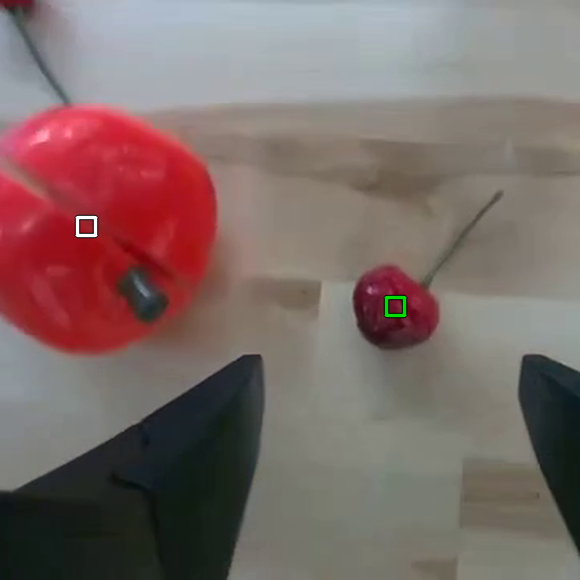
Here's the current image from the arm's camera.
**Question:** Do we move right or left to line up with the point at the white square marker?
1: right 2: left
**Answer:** 2

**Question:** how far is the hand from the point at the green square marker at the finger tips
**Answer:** 1.1 in.

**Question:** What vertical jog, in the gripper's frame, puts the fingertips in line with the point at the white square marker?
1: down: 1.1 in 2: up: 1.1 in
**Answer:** 2

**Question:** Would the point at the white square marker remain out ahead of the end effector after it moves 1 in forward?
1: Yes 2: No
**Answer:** 2

